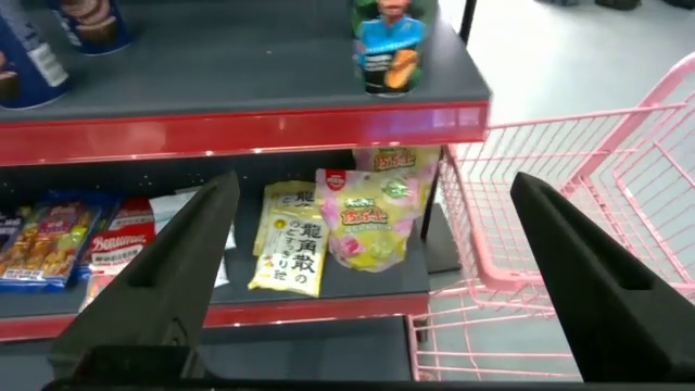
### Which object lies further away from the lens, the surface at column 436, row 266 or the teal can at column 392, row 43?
the surface at column 436, row 266

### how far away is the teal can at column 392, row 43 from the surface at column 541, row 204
9.2 in

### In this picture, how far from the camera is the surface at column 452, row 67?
14.7 in

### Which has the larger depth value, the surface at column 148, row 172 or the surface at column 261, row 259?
the surface at column 148, row 172

